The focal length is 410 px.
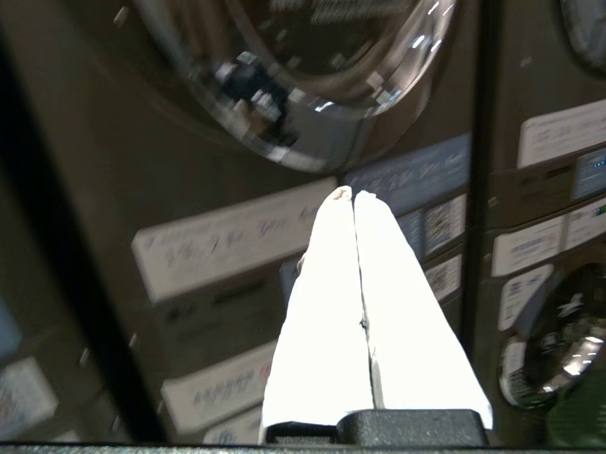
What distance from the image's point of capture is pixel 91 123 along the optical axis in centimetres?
44.3

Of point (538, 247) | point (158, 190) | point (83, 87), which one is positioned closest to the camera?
point (83, 87)

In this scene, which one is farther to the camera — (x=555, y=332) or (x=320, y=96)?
(x=555, y=332)

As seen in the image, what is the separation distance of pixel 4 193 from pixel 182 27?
25.9 centimetres

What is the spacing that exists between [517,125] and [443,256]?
11.03 inches

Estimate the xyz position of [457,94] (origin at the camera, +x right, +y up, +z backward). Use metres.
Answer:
(0.258, 0.222, -0.688)

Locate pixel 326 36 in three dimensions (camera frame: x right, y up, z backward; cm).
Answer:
(3.0, 25.0, -54.4)

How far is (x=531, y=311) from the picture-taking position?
1.009 m

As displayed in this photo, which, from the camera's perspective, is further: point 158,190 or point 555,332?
point 555,332

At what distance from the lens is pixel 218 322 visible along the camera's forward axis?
597 mm

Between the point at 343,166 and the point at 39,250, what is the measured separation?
39.9 centimetres

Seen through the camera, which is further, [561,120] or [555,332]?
[555,332]

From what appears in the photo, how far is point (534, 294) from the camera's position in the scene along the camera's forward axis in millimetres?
983

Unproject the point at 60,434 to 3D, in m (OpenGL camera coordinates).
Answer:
(-0.322, -0.276, -0.553)

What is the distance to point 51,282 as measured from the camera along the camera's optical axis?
1.658 feet

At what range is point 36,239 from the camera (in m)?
0.483

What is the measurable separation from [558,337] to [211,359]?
100.4 centimetres

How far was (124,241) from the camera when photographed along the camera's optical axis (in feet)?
1.636

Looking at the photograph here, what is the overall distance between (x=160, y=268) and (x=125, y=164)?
13.7 cm

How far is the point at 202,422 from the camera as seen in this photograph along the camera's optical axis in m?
0.658

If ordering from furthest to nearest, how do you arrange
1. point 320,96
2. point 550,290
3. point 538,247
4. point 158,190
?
1. point 550,290
2. point 538,247
3. point 320,96
4. point 158,190

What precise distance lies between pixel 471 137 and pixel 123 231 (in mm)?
595

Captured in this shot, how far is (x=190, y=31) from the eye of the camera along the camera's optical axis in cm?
45.7
